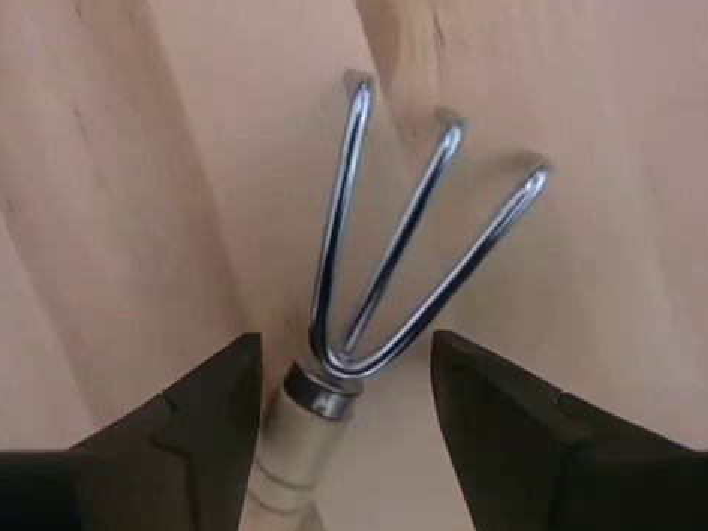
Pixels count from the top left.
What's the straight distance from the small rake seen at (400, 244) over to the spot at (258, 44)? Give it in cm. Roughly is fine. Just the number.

5

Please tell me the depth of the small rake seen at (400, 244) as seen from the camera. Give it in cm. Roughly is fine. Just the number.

11

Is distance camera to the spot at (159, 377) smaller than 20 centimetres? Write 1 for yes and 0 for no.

1

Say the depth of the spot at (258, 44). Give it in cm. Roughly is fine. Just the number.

10

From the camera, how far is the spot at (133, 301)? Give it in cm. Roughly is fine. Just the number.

11

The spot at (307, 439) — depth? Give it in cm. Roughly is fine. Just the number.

11

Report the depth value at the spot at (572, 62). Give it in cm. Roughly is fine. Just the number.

11

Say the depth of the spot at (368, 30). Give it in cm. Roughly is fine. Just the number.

10

